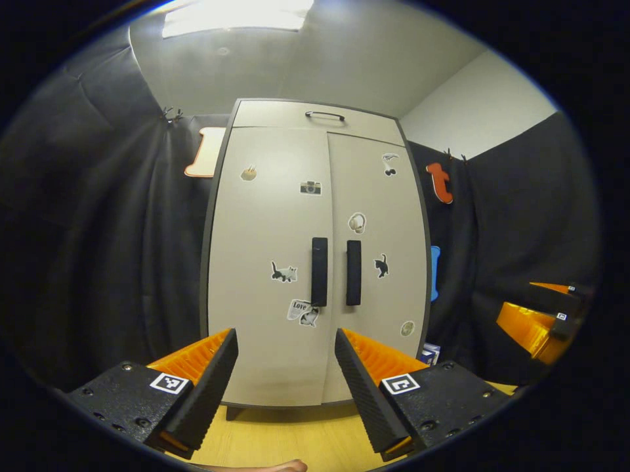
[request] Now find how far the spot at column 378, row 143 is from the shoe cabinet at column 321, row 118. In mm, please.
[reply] roughly 183 millimeters
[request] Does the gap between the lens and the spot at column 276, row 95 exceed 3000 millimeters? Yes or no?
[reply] no
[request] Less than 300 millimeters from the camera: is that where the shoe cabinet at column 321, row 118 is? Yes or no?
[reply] no
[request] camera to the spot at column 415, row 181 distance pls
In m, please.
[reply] roughly 0.503 meters
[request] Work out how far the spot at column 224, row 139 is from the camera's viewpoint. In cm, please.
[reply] roughly 43.8 centimeters
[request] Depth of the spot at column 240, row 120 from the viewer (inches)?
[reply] roughly 18.6 inches
